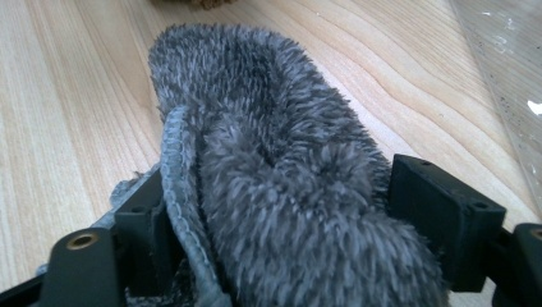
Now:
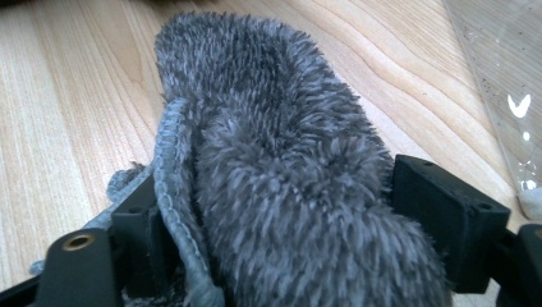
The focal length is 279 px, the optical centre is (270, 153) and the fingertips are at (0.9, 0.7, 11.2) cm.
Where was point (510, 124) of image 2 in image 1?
[532, 146]
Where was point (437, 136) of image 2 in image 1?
[455, 160]
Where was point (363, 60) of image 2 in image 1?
[376, 80]
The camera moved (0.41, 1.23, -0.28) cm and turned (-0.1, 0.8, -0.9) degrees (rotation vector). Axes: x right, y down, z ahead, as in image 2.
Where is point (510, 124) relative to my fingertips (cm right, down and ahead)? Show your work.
Same point in image 1: (532, 146)
Lens distortion: small
With the camera's turn undone = (532, 146) rotated by (0.1, -0.8, 0.9) degrees = (525, 150)
Parallax in y = 150 − 124 = 26 px
Pixels from centre = 150 − 153 = -3 px
Depth = (focal length × move down − pixels from centre × move ahead) ÷ parallax = (279 × 1.23 − (-3) × (-0.28)) ÷ 26 = (343.17 − 0.84) ÷ 26 = 342.33 ÷ 26 = 13.2 cm
Right of the camera = (x − centre x) × depth ÷ focal length = (510 − 270) × 13.2 ÷ 279 = 11.4 cm
Down from the camera = (y − centre y) × depth ÷ focal length = (124 − 153) × 13.2 ÷ 279 = -1.4 cm
From the fingertips = (right, down, depth) − fingertips = (11.4, -1.4, 13.2) − (0.9, 0.7, 11.2) = (10.5, -2.1, 2.0) cm
Between the fingers? no
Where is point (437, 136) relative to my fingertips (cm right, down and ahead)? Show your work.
Same point in image 1: (455, 160)
Lens distortion: small
With the camera's turn undone = (455, 160) rotated by (0.1, -0.8, 0.9) degrees = (449, 162)
Parallax in y = 162 − 136 = 26 px
Pixels from centre = 162 − 153 = 9 px
Depth = (focal length × move down − pixels from centre × move ahead) ÷ parallax = (279 × 1.23 − 9 × (-0.28)) ÷ 26 = (343.17 − (-2.52)) ÷ 26 = 345.69 ÷ 26 = 13.3 cm
Right of the camera = (x − centre x) × depth ÷ focal length = (437 − 270) × 13.3 ÷ 279 = 8.0 cm
Down from the camera = (y − centre y) × depth ÷ focal length = (136 − 153) × 13.3 ÷ 279 = -0.8 cm
From the fingertips = (right, down, depth) − fingertips = (8.0, -0.8, 13.3) − (0.9, 0.7, 11.2) = (7.1, -1.5, 2.1) cm
Between the fingers? no
